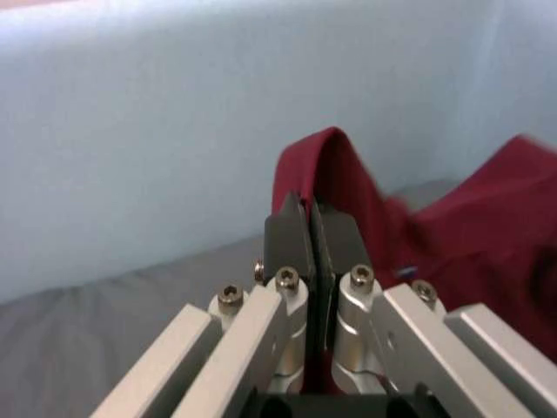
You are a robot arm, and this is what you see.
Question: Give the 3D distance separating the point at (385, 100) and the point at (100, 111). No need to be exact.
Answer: Measured point to point, the point at (385, 100) and the point at (100, 111) are 54 cm apart.

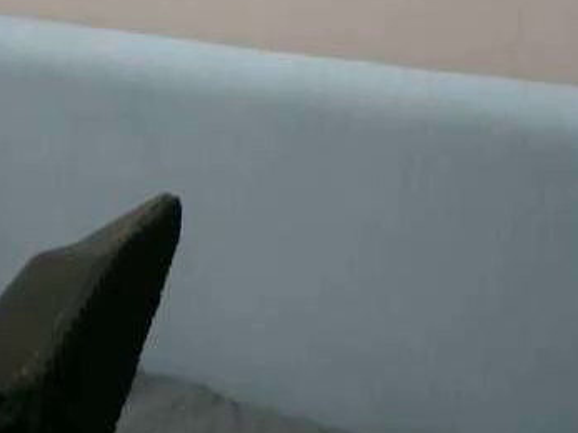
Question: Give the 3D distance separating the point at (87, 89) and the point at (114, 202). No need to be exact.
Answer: Measured point to point, the point at (87, 89) and the point at (114, 202) are 8 cm apart.

